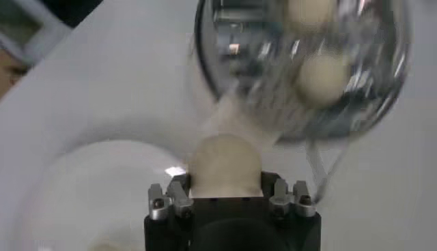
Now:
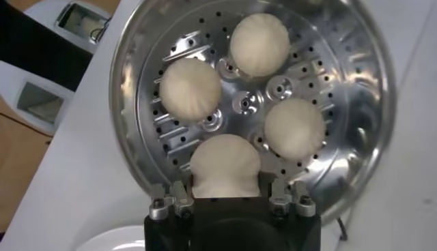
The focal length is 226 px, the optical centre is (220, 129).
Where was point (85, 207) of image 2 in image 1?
[86, 116]
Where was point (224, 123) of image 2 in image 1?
[271, 53]
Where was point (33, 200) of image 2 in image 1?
[26, 93]
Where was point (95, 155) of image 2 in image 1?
[112, 66]
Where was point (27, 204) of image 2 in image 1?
[18, 96]
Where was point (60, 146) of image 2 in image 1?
[75, 45]
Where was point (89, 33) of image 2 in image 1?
out of view
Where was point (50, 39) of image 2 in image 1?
out of view
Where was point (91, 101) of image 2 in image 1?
[121, 12]
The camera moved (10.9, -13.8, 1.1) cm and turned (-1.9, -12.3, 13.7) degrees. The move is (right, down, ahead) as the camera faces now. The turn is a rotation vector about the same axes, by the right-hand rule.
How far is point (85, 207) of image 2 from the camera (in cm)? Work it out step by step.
In image 1: (86, 116)
Lens distortion: small
Corrected for the turn = (86, 116) rotated by (1.9, 12.3, -13.7) degrees = (144, 134)
Parallax in y = 134 - 207 = -73 px
Pixels from centre = 134 - 129 = 5 px
Depth = (focal length * move down - pixels from centre * move ahead) / parallax = (226 * (-13.8) - 5 * 1.1) / (-73) = (-3118.8 - 5.5) / (-73) = -3124.3 / (-73) = 42.8 cm
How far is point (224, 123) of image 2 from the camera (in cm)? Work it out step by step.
In image 1: (271, 53)
Lens distortion: small
Corrected for the turn = (271, 53) rotated by (1.9, 12.3, -13.7) degrees = (303, 22)
Parallax in y = 22 - 123 = -101 px
Pixels from centre = 22 - 129 = -107 px
Depth = (focal length * move down - pixels from centre * move ahead) / parallax = (226 * (-13.8) - (-107) * 1.1) / (-101) = (-3118.8 - (-117.7)) / (-101) = -3001.1 / (-101) = 29.7 cm
